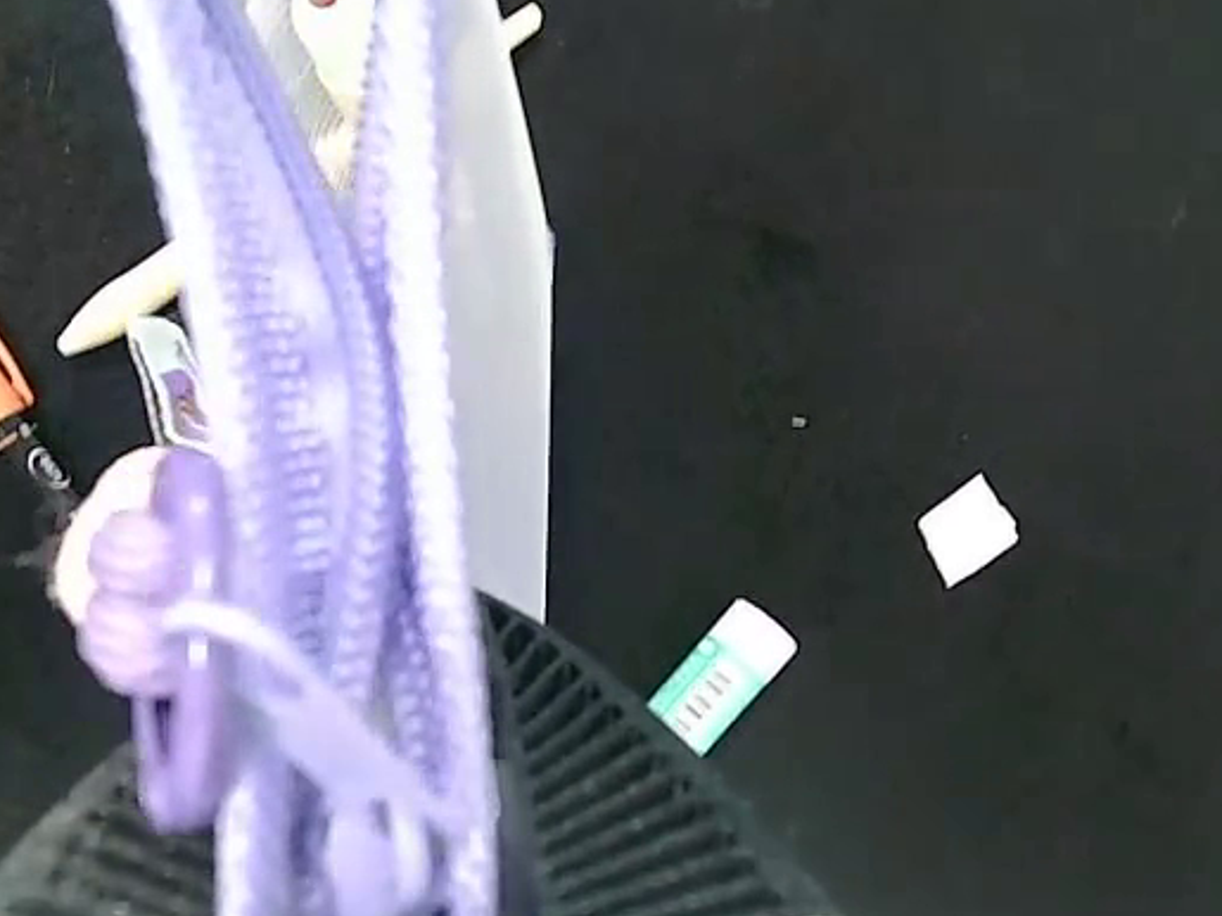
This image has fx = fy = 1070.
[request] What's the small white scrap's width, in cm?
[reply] I'd say 2.4cm.
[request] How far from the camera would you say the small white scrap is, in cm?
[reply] That's 29.7cm.
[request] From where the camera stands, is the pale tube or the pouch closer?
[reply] The pouch is closer.
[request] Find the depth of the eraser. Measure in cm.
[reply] Maybe 28.2cm.
